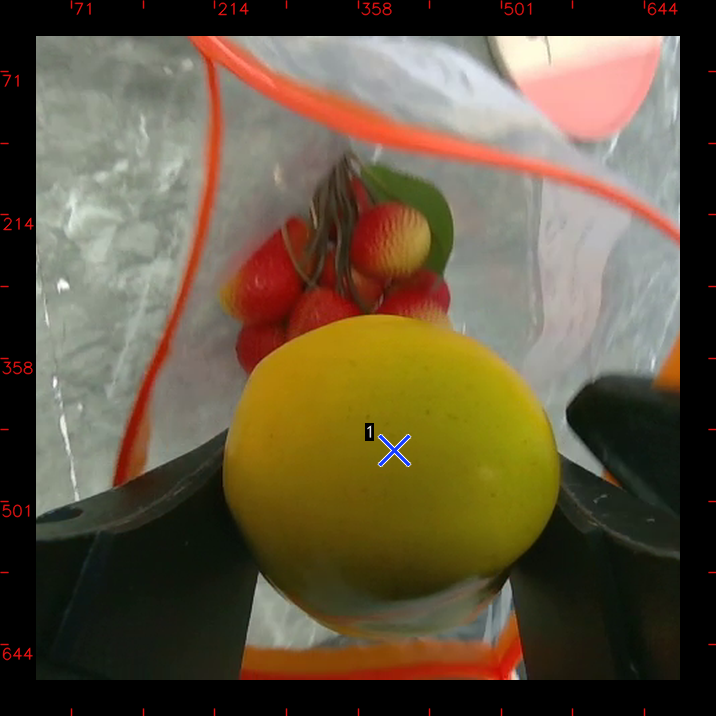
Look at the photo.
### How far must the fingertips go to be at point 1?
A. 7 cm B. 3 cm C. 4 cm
A

